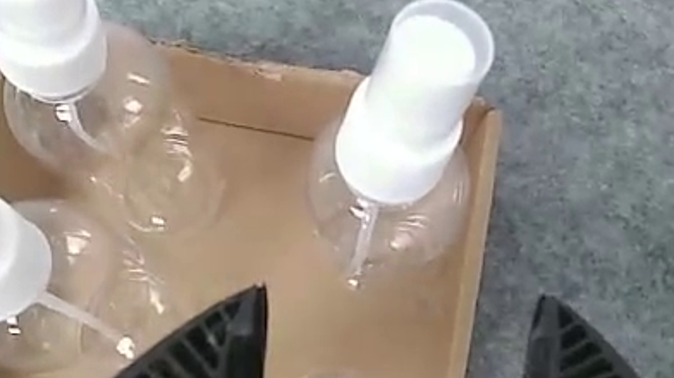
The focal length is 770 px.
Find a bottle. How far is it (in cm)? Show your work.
Location: (91, 103)
Edge pixels: (6, 112), (147, 41)
Apparent size = √((147 − 6)² + (112 − 41)²) = 158 px
Actual size ≈ 3.9 cm
Distance from the camera = focal length × actual size ÷ apparent size = 770 × 3.9 ÷ 158 = 19.0 cm
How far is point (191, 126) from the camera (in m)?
0.27
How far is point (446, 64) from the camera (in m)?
0.13
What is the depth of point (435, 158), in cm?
15.7
